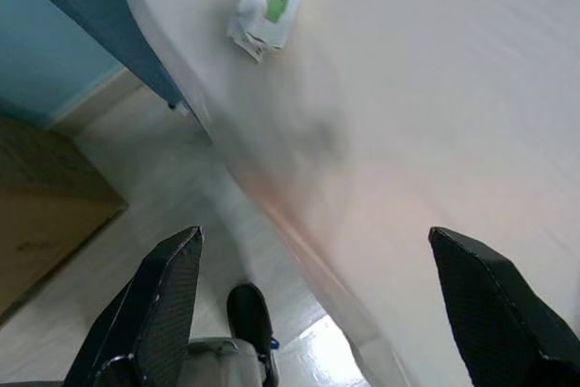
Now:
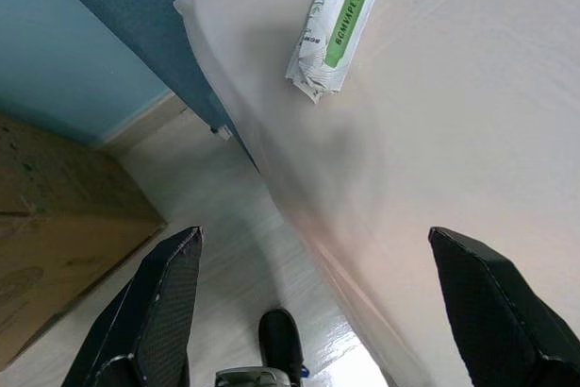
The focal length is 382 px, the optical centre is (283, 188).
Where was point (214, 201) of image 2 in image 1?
[175, 179]
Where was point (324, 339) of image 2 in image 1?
[293, 311]
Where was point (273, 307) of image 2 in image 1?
[241, 282]
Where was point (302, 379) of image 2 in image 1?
[272, 351]
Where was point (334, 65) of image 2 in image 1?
[276, 20]
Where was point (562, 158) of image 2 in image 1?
[502, 107]
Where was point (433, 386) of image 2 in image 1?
[381, 338]
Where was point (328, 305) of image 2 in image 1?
[295, 277]
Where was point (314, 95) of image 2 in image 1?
[257, 54]
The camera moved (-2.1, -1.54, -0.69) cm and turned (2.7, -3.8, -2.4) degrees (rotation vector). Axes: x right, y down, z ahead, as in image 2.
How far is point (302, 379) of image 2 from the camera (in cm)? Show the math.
Same point in image 1: (272, 351)
Lens distortion: small
Corrected for the turn = (272, 351) rotated by (-2.7, 3.8, 2.4) degrees = (290, 373)
Shift in x = 290 - 302 = -12 px
Pixels from centre = 290 - 283 = 7 px
Depth = (focal length · move right - pixels from centre · move ahead) / shift = (382 · (-2.1) - 7 · (-0.69)) / (-12) = (-802.2 - (-4.83)) / (-12) = -797.37 / (-12) = 66.4 cm
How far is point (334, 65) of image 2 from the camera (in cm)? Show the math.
Same point in image 1: (276, 20)
Lens distortion: small
Corrected for the turn = (276, 20) rotated by (-2.7, 3.8, 2.4) degrees = (308, 41)
Shift in x = 308 - 334 = -26 px
Pixels from centre = 308 - 283 = 25 px
Depth = (focal length · move right - pixels from centre · move ahead) / shift = (382 · (-2.1) - 25 · (-0.69)) / (-26) = (-802.2 - (-17.25)) / (-26) = -784.95 / (-26) = 30.2 cm
